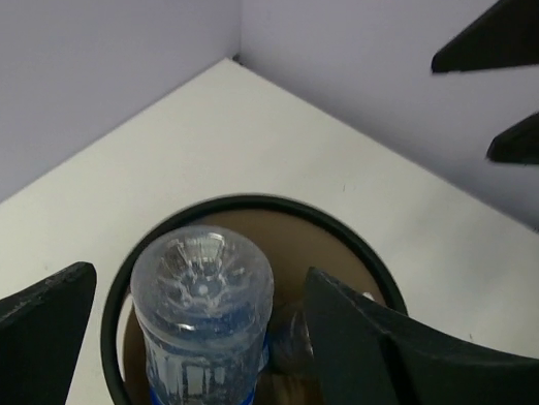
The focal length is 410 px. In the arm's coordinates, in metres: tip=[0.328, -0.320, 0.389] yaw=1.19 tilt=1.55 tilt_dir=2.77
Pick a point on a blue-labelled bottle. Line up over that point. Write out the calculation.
Blue-labelled bottle: at (196, 394)
Going straight down, the gripper lands at: (199, 316)
Gap right in the picture ≈ -0.002 m
Gap up in the picture ≈ -0.019 m
Picture right, in the arm's axes = (cos(yaw), sin(yaw)) = (cos(1.19), sin(1.19)) = (0.372, 0.928)
Picture up, in the arm's axes = (-sin(yaw), cos(yaw)) = (-0.928, 0.372)
Move = gap right × picture right + gap up × picture up = -0.002 × (0.372, 0.928) + (-0.019) × (-0.928, 0.372) = (0.017, -0.009) m
Goal = tip + move = (0.328, -0.320) + (0.017, -0.009) = (0.345, -0.329) m
Length of the move = √(0.017² + (-0.009)²) = 0.019 m
Lined up before the move (within 0.02 m)? 0.019 < 0.02, so yes
